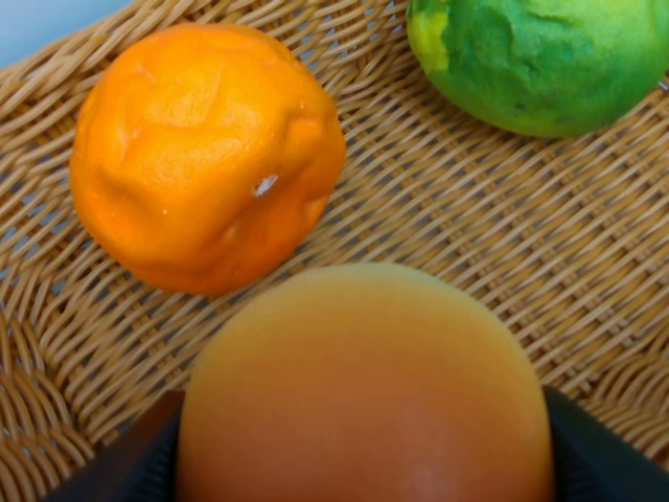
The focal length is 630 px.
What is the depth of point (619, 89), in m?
0.18
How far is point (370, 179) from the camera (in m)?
0.21
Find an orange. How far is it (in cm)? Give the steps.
Position in the image: (207, 157)
Endpoints: (119, 261), (288, 50)
Apparent size = sqrt((288 - 119)^2 + (261 - 50)^2) = 270 px
True size ≈ 7.2 cm
Distance = focal length * true size / apparent size = 630 * 7.2 / 270 = 16.8 cm
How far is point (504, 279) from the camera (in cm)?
20.1
